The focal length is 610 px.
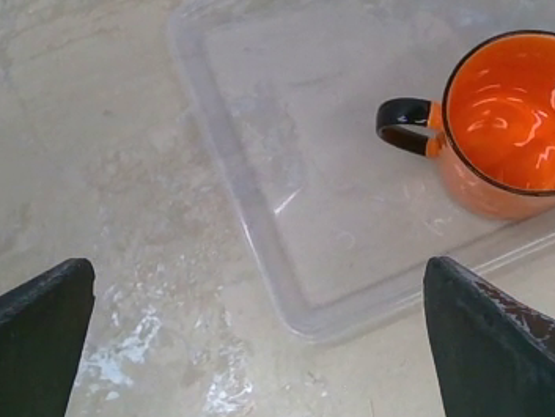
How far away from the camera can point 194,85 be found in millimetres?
421

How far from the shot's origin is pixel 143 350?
0.389 metres

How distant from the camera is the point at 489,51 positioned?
31.1 cm

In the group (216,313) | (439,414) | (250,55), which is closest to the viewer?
(439,414)

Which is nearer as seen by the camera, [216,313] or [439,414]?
[439,414]

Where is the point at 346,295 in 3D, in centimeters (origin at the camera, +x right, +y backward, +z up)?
(4.2, -37.8, -5.2)

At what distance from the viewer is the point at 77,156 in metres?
0.423

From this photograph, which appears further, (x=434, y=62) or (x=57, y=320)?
(x=434, y=62)

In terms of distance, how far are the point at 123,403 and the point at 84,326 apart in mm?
262

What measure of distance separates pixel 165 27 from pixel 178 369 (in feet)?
0.770

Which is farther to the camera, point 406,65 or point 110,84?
point 110,84

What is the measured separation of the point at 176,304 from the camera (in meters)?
0.392

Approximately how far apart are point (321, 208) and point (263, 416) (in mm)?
130

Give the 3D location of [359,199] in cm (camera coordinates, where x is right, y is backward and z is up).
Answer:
(5.2, -38.9, 0.6)

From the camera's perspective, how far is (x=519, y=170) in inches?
14.58

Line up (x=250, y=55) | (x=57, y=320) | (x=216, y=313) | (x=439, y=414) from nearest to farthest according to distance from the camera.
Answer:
(x=57, y=320), (x=439, y=414), (x=216, y=313), (x=250, y=55)

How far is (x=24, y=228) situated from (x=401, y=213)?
25.2 cm

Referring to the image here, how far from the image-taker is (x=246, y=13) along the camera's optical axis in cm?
42.8

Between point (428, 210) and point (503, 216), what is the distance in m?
0.045

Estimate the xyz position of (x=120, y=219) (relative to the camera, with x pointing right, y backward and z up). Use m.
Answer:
(-0.104, -0.409, -0.007)

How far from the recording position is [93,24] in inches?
17.48

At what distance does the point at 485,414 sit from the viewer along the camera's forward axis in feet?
0.347

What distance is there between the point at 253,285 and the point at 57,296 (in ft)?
0.871
